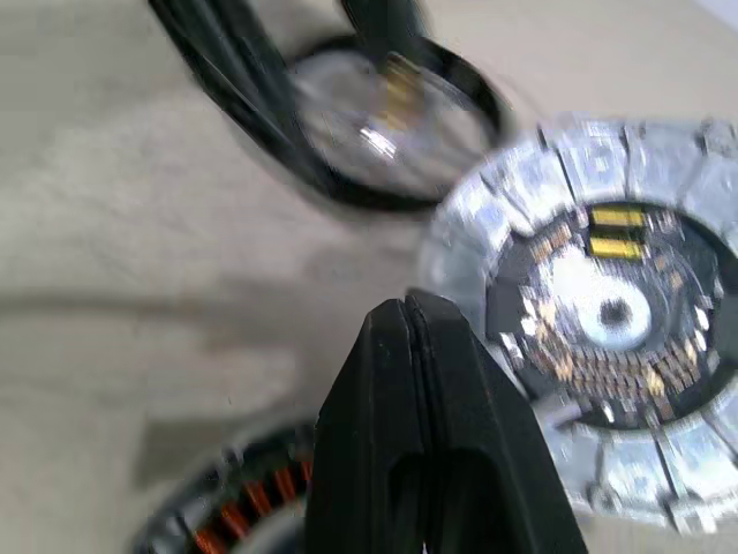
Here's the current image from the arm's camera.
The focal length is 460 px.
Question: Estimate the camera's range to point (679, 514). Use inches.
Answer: About 3.7 inches.

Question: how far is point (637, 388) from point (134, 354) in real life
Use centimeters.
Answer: roughly 13.1 centimeters

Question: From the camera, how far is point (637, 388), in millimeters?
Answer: The camera is 105 millimeters from point (637, 388).

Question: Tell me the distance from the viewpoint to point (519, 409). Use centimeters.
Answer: Somewhere near 6.6 centimeters.

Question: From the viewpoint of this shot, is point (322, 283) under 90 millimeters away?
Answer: no

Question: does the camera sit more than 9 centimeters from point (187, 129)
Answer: yes

